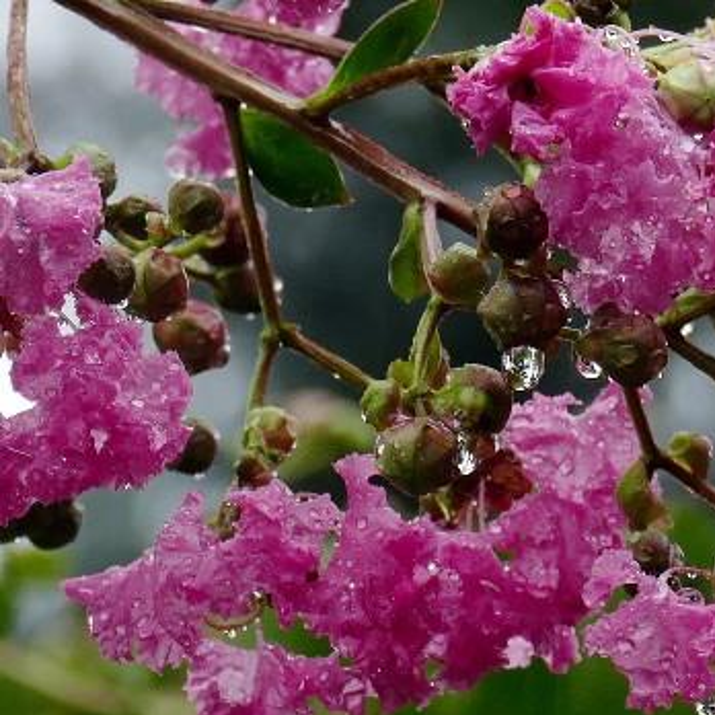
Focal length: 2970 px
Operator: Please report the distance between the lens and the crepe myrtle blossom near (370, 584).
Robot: about 0.264 metres
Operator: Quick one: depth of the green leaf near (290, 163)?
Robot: about 0.286 metres
